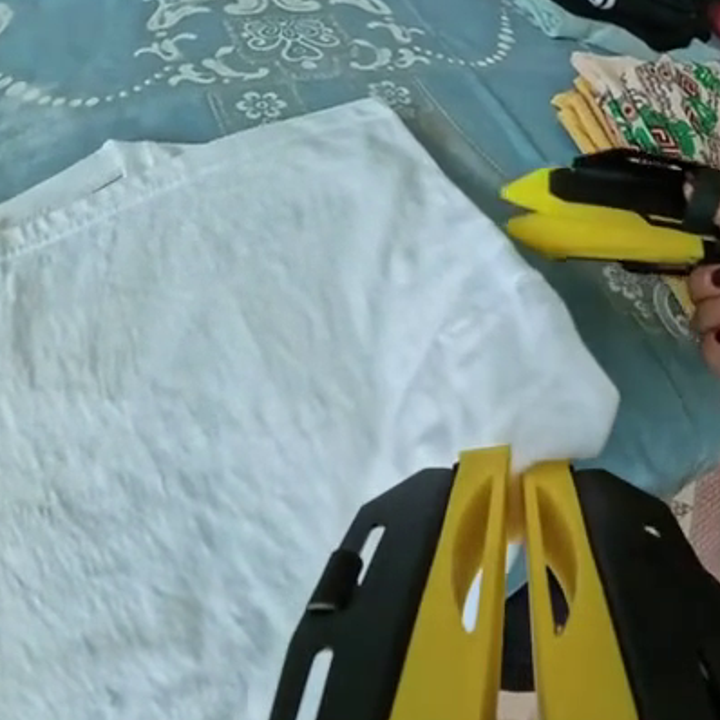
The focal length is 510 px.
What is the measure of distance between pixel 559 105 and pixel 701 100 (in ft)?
0.856

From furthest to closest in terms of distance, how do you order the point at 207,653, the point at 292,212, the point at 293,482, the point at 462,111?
1. the point at 462,111
2. the point at 292,212
3. the point at 293,482
4. the point at 207,653

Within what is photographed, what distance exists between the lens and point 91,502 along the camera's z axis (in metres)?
0.339

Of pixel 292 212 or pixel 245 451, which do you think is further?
pixel 292 212

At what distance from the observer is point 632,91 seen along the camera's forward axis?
0.586 m

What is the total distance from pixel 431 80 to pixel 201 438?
0.522 m

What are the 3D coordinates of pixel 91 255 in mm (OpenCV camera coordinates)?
(-234, -96, 424)

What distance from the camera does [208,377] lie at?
1.291 ft

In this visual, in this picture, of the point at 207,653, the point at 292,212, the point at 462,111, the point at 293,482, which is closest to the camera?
the point at 207,653

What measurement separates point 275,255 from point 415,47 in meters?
0.415

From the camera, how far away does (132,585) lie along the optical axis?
317mm

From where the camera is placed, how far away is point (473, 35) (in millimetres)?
700

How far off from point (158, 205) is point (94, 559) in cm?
29.8

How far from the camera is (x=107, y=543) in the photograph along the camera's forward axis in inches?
12.89

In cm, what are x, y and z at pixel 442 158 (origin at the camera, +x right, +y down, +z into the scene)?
(8.1, -22.9, 55.8)

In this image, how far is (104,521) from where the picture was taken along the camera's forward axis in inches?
13.16

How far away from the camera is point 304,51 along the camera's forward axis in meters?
0.603

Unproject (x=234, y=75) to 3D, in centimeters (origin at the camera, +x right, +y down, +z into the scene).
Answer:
(-16.2, -33.2, 56.4)

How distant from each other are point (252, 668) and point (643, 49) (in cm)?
112.2

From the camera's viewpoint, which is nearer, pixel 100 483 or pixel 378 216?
pixel 100 483

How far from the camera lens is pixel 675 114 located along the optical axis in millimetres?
609

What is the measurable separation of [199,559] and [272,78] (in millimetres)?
516
